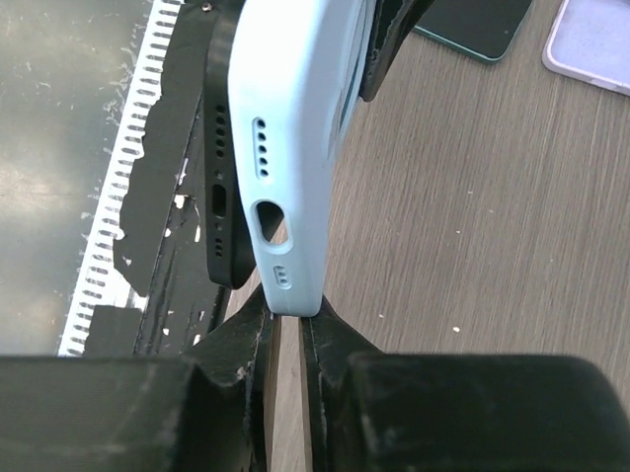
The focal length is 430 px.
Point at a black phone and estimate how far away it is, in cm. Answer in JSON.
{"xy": [474, 25], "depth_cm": 35.9}
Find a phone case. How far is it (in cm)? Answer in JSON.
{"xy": [628, 44], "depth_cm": 35.1}
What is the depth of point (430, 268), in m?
0.356
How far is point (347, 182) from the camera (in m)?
0.367
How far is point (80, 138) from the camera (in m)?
0.387
